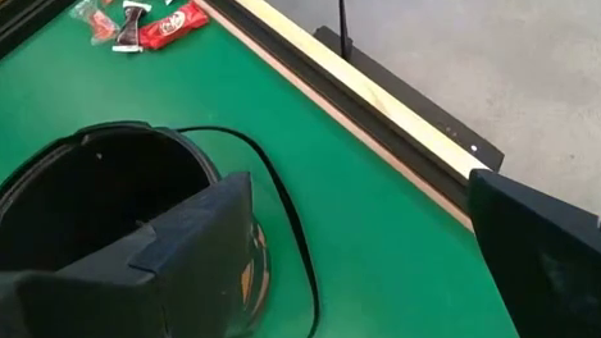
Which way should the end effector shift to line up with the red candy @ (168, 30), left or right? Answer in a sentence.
I'm going with left.

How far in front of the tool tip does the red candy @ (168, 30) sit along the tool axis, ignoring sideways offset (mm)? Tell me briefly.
376mm or so.

